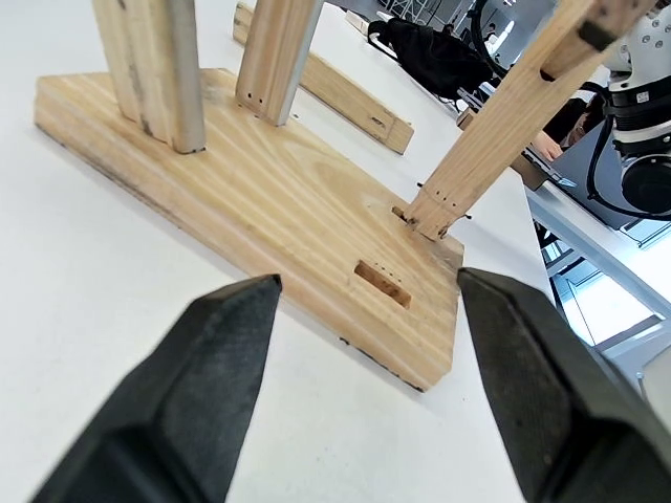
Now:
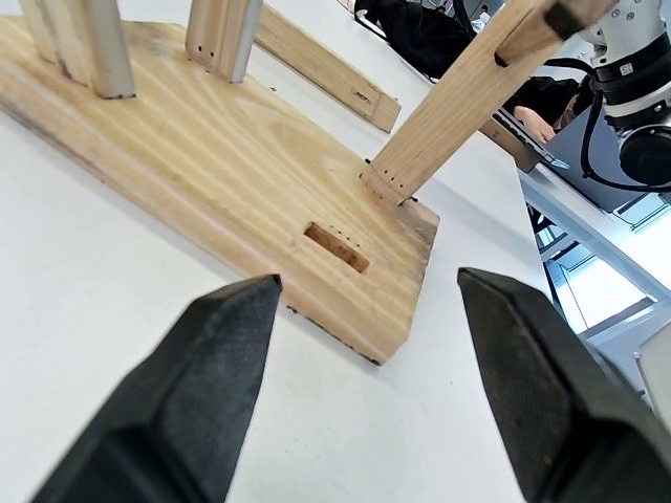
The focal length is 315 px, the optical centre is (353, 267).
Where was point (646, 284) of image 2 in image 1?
[653, 301]
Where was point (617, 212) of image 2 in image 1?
[623, 228]
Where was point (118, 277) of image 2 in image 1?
[173, 299]
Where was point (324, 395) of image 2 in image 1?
[350, 409]
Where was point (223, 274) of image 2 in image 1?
hidden
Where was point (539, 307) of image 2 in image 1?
on the gripper
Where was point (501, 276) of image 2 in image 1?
on the gripper
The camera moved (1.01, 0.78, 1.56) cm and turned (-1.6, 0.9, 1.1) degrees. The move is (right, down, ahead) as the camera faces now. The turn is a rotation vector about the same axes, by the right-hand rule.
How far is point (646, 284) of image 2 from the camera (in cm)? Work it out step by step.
In image 1: (653, 301)
Lens distortion: small
Without the rotation = (653, 301) rotated by (1.6, -0.9, -1.1) degrees = (644, 286)
Shift in x = 644 − 646 = -2 px, too small to triangulate
Estimated depth ≈ 70.4 cm
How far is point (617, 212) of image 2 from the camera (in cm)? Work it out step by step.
In image 1: (623, 228)
Lens distortion: small
Without the rotation = (623, 228) rotated by (1.6, -0.9, -1.1) degrees = (615, 215)
Shift in y = 215 − 212 = 3 px, too small to triangulate
Estimated depth ≈ 87.5 cm
